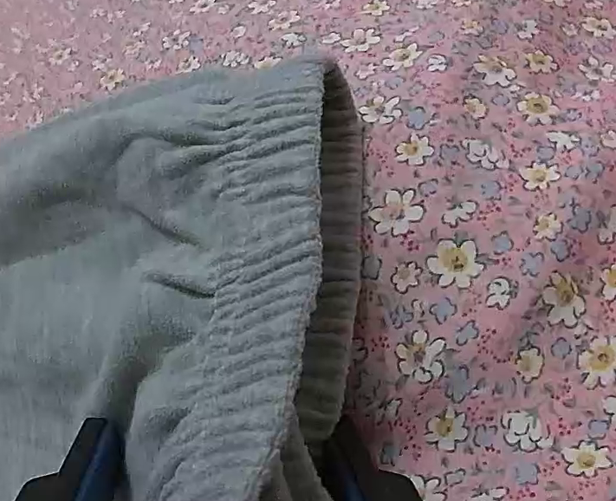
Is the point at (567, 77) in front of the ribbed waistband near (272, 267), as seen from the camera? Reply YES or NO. NO
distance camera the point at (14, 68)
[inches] 8.7 inches
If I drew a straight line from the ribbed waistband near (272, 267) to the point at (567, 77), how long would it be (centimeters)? 10.6 centimeters
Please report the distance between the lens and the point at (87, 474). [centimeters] 8.2 centimeters
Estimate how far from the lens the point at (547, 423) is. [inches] 3.9 inches
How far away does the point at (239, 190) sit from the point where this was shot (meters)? 0.111 meters
